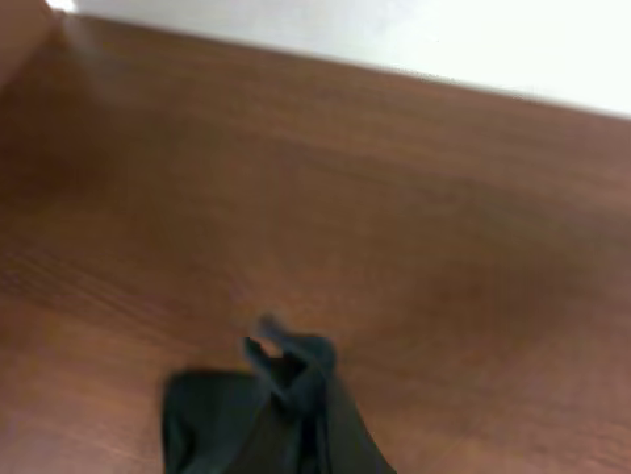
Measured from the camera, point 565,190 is 49.3 cm away.
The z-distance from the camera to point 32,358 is 41.4 cm.
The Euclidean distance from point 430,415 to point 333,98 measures 39.2 cm.
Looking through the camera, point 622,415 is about 38.7 cm away.
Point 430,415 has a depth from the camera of 38.9 cm.
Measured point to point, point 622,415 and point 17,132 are 74.2 cm apart.
